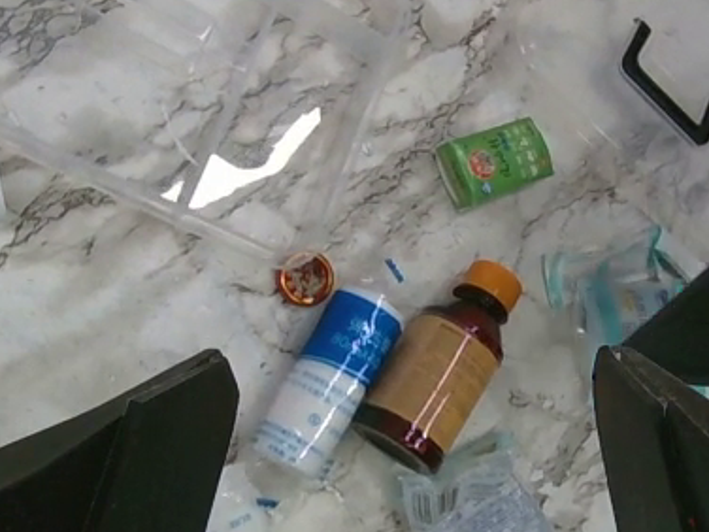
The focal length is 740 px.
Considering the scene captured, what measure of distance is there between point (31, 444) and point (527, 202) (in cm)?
33.1

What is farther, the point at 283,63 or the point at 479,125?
the point at 479,125

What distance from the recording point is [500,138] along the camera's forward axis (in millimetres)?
371

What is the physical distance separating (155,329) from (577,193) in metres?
0.24

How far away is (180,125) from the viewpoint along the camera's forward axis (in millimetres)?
332

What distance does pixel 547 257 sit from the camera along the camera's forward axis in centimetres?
39.6

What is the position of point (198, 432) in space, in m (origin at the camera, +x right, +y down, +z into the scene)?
(-0.027, 0.029, 0.132)

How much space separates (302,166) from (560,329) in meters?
0.16

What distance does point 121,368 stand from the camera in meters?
0.31

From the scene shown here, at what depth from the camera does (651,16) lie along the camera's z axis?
0.46 metres

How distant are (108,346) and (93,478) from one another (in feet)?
0.74

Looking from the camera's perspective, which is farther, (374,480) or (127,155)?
(374,480)

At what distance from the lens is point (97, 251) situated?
1.023ft

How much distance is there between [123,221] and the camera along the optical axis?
318mm

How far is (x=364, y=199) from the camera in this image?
14.19 inches

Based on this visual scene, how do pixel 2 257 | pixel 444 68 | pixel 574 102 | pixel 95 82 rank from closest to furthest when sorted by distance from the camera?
pixel 2 257, pixel 95 82, pixel 444 68, pixel 574 102

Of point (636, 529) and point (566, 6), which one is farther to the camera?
point (566, 6)

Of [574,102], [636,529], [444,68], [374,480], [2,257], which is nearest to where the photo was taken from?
[636,529]

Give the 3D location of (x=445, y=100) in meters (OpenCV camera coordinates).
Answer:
(0.048, -0.086, 0.386)

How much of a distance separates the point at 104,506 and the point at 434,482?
0.839ft

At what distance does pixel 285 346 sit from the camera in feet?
1.10

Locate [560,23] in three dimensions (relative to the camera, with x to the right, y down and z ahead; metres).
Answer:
(0.122, -0.143, 0.425)

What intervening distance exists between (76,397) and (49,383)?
11 mm
